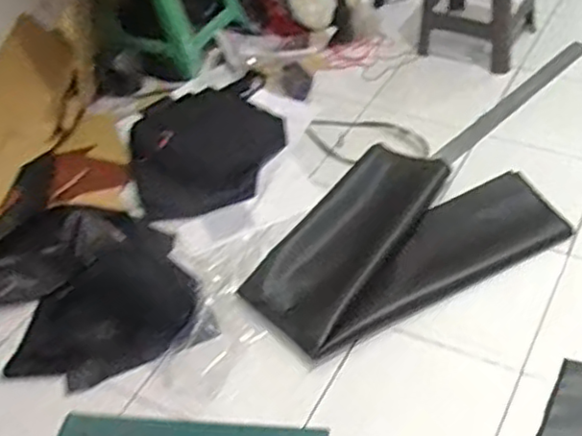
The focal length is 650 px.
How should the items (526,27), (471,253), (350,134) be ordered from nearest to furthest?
1. (471,253)
2. (350,134)
3. (526,27)

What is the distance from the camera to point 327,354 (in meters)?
1.561

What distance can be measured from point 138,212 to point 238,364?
73.9cm

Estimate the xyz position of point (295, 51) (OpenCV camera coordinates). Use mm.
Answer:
(37, -608, 2548)

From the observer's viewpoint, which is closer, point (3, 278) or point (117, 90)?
point (3, 278)

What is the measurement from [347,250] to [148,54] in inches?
45.62

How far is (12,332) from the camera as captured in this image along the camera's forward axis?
1.764 metres

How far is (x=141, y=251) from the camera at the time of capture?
1.843 meters

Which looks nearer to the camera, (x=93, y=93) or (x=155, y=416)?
(x=155, y=416)

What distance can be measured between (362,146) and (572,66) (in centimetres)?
83.1

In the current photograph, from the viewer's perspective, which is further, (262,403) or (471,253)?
(471,253)

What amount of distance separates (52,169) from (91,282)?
1.543 ft

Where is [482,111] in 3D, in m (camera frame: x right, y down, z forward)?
(0.657, -0.362, 2.192)

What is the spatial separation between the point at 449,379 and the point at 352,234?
51.7cm

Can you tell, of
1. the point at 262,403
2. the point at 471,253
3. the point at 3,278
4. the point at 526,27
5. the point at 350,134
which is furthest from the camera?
the point at 526,27

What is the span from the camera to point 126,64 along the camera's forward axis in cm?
249.1

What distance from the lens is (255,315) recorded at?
5.472 ft

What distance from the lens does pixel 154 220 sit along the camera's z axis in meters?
2.011

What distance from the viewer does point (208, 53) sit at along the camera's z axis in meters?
2.549

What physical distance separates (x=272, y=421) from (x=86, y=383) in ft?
1.507

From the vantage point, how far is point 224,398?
152.8 centimetres

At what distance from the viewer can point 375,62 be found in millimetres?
2496

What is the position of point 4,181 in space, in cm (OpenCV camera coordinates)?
(-92.0, -10.3, 245.7)
